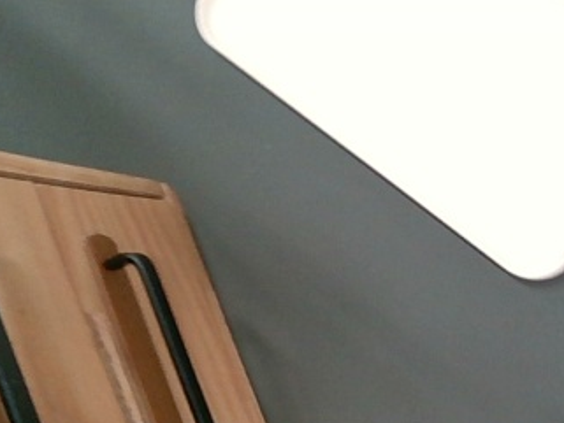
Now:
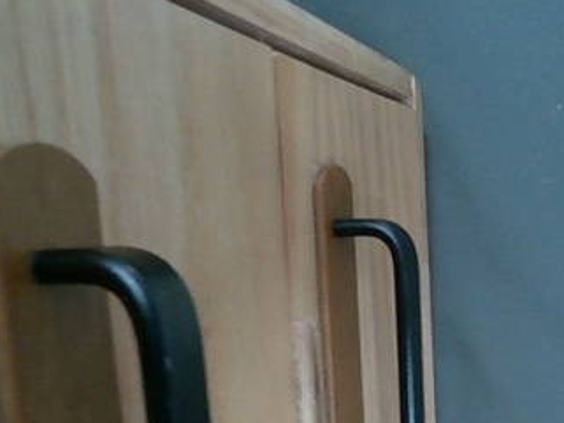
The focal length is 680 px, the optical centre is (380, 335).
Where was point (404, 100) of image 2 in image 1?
[159, 198]
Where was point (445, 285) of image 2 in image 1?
[227, 299]
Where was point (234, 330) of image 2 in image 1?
[40, 313]
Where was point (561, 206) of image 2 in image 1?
[271, 226]
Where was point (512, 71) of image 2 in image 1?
[217, 160]
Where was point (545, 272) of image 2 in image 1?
[278, 268]
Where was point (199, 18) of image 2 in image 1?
out of view
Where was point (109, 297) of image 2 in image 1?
out of view
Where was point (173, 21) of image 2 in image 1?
out of view
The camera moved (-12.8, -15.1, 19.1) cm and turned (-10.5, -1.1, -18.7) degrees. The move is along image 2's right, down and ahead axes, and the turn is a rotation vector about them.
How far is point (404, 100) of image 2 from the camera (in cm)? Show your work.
In image 1: (159, 198)
Lens distortion: small
Corrected for the turn = (159, 198) rotated by (10.5, 1.1, 18.7) degrees = (239, -2)
Parallax in x = 239 - 404 = -165 px
Pixels from centre = 239 - 380 = -141 px
Depth = (focal length * move right - pixels from centre * move ahead) / parallax = (680 * (-12.8) - (-141) * 19.1) / (-165) = (-8704 - (-2693.1)) / (-165) = -6010.9 / (-165) = 36.4 cm
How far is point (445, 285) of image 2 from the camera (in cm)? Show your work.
In image 1: (227, 299)
Lens distortion: small
Corrected for the turn = (227, 299) rotated by (10.5, 1.1, 18.7) degrees = (276, 127)
Parallax in x = 276 - 445 = -169 px
Pixels from centre = 276 - 380 = -104 px
Depth = (focal length * move right - pixels from centre * move ahead) / parallax = (680 * (-12.8) - (-104) * 19.1) / (-169) = (-8704 - (-1986.4)) / (-169) = -6717.6 / (-169) = 39.7 cm
